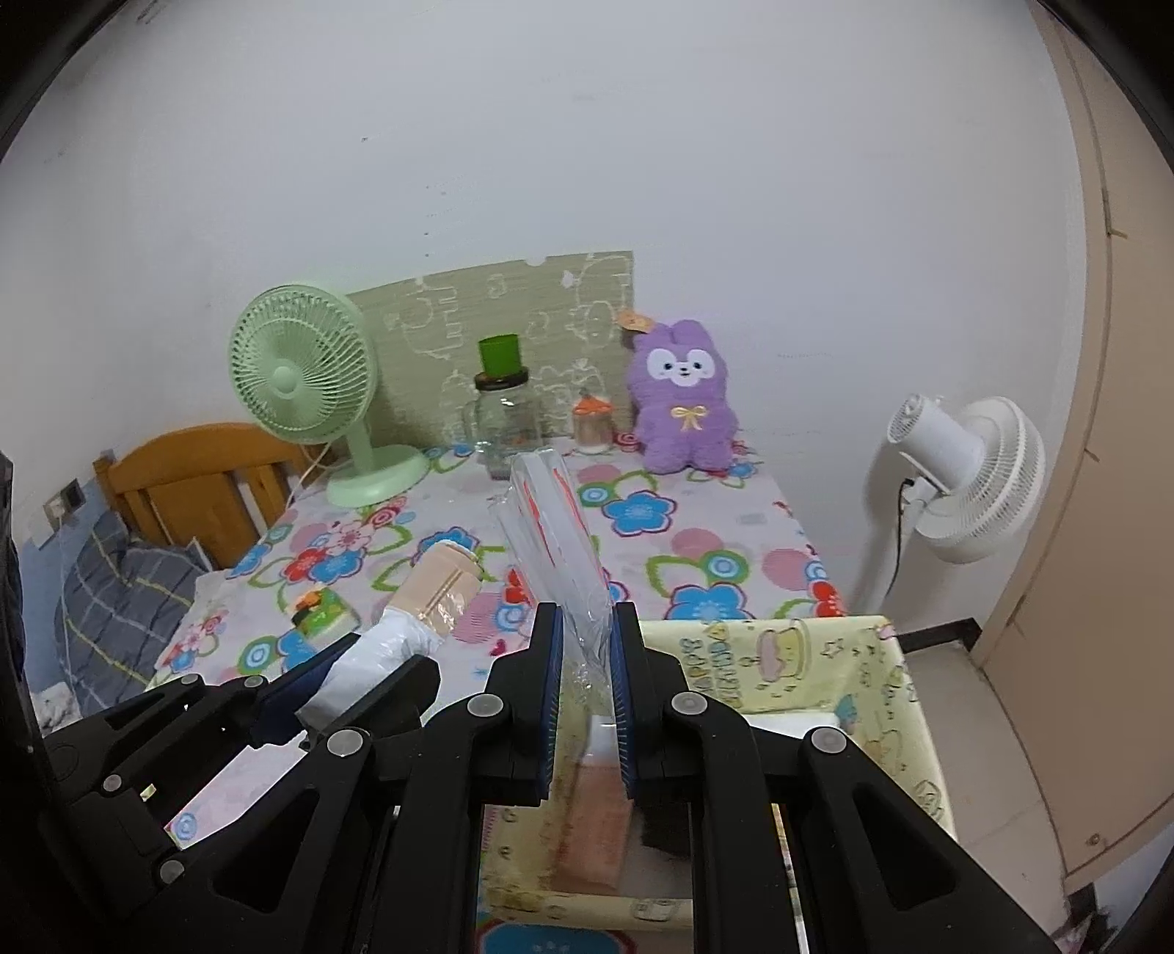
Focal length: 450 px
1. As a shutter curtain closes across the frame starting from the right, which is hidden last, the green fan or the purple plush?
the green fan
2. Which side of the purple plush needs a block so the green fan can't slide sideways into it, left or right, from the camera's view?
left
